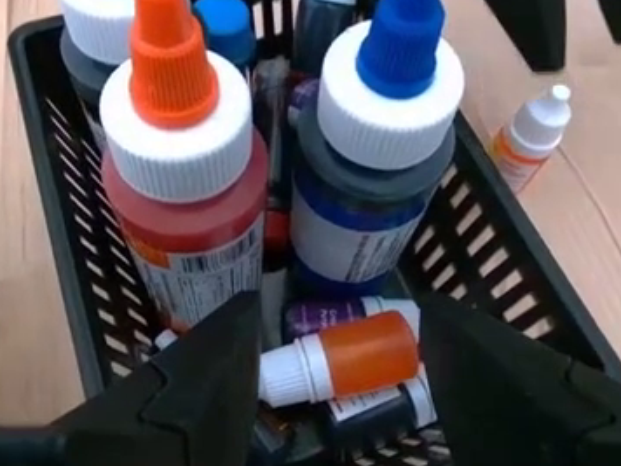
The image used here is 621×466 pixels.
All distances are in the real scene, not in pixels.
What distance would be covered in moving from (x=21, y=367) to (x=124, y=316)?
0.161 feet

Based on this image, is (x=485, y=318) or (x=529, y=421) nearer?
(x=529, y=421)

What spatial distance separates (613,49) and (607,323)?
13.0 cm

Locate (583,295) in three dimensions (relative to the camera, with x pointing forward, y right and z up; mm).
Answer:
(197, 94, -22)

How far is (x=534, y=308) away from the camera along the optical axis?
144 mm

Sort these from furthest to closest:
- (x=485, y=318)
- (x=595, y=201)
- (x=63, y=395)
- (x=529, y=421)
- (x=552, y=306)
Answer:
(x=595, y=201), (x=63, y=395), (x=552, y=306), (x=485, y=318), (x=529, y=421)

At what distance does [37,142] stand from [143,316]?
58 mm

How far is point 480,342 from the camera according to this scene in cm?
8.2

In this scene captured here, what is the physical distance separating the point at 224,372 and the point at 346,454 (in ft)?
0.296

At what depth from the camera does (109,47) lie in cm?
11.3

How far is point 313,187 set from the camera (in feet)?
0.405

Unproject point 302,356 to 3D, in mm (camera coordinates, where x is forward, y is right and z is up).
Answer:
(149, -2, -32)

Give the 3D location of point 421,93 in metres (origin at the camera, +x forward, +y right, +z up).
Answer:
(0.104, 0.020, 0.026)

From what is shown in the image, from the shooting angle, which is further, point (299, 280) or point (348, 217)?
point (299, 280)

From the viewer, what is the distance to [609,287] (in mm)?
199

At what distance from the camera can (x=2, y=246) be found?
18.9 cm

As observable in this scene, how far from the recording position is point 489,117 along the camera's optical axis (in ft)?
0.751

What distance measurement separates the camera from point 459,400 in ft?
0.291

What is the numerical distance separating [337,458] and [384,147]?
0.091m

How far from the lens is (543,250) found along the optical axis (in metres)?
0.141

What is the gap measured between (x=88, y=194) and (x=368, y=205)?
3.74 inches

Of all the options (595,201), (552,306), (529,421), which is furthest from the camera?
(595,201)

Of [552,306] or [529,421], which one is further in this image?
[552,306]
